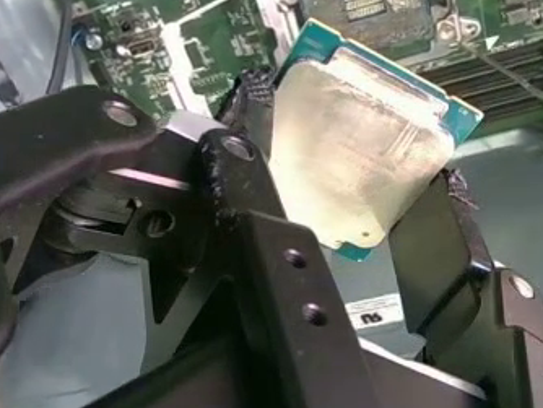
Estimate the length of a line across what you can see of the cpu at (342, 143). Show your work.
Physical span ≈ 4.1 cm
Edges: (273, 104), (423, 189)
Span in pixels = √((423 - 273)² + (189 - 104)²) = 172 px
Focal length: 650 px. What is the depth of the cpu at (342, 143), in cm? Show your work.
Distance from the camera = focal length · physical span / span in pixels = 650 · 4.1 / 172 = 15.5 cm
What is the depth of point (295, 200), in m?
0.154
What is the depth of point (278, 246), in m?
0.089
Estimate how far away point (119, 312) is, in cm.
32.6
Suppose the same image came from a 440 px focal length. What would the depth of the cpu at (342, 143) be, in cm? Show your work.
Distance from the camera = focal length · physical span / span in pixels = 440 · 4.1 / 172 = 10.5 cm
